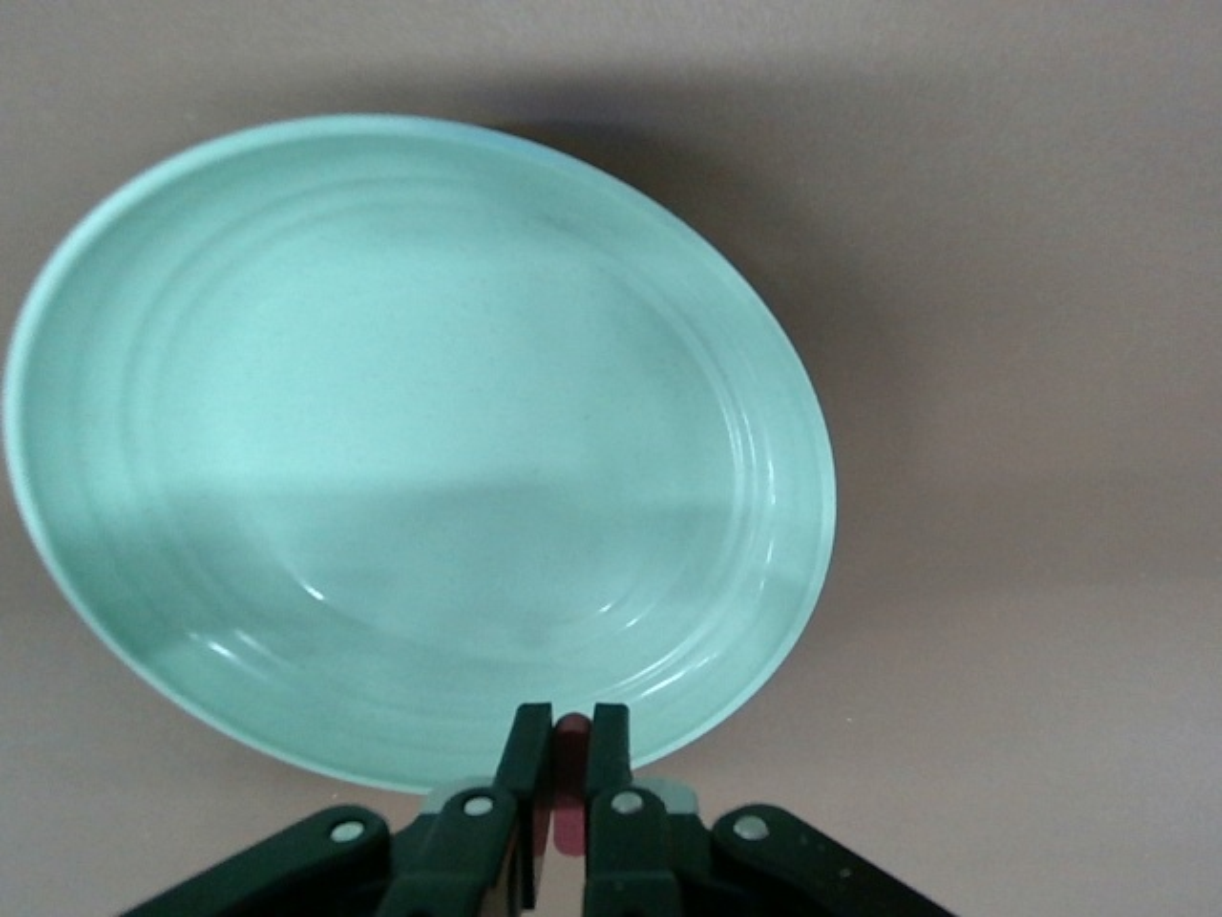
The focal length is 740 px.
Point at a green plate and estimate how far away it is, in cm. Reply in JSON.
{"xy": [228, 384], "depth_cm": 18.5}
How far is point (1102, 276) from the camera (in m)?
0.177
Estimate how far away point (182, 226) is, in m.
0.153
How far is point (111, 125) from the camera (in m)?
0.159
